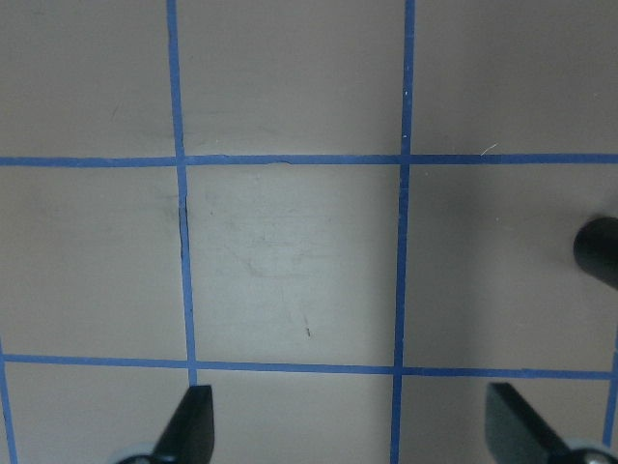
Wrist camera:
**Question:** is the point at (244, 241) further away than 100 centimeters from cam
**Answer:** no

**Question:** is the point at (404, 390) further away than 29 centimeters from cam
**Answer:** yes

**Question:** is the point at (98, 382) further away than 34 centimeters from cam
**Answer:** yes

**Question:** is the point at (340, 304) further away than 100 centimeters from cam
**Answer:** no

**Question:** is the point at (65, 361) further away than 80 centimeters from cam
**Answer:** no

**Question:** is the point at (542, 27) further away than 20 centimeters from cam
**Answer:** yes

